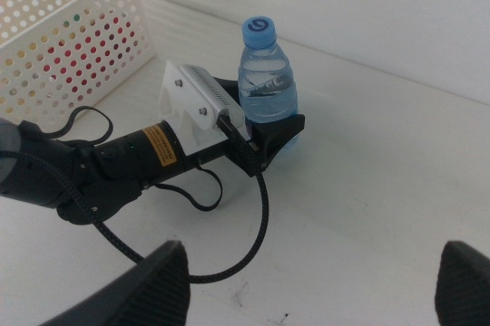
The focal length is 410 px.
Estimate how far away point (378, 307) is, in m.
0.391
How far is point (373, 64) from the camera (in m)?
0.594
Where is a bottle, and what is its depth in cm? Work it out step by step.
Location: (266, 77)
Edges: (238, 79), (291, 68)
Size in pixels = √((291 - 238)² + (79 - 68)²) = 54 px
True size ≈ 5.6 cm
Distance from the camera = focal length · true size / size in pixels = 410 · 5.6 / 54 = 42.5 cm
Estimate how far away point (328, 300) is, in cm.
39.6
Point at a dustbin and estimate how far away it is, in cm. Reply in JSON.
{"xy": [54, 46], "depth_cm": 47.4}
